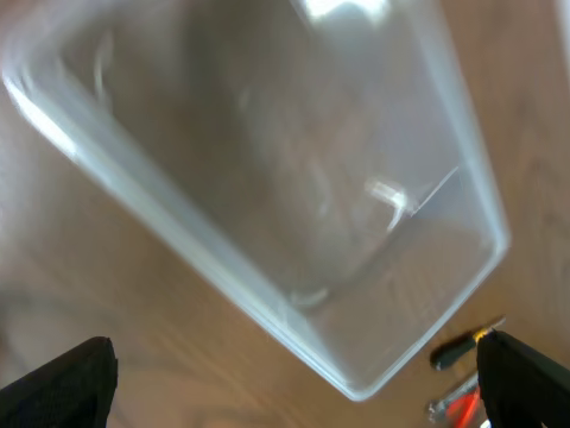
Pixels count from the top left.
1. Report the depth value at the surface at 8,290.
Approx. 264mm
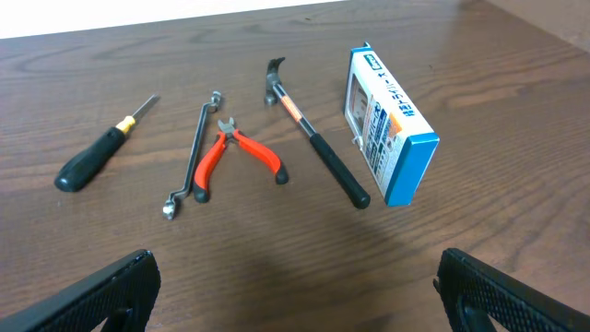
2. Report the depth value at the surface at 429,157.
Approx. 211mm
